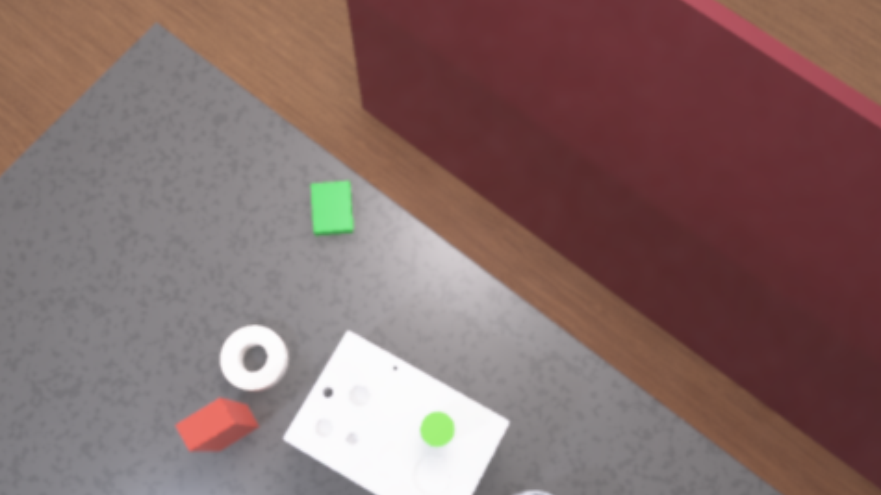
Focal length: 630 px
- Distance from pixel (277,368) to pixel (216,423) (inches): 4.0
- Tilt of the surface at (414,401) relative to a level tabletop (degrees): 0
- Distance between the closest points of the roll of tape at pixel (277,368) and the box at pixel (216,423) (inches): 0.6
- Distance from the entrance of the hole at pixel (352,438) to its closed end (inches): 0.3
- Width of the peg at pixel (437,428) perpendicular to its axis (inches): 1.2
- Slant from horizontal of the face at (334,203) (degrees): 0
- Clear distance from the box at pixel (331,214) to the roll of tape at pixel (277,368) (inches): 4.5
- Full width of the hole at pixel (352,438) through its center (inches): 0.5
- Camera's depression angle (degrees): 72
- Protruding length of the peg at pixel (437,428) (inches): 1.2
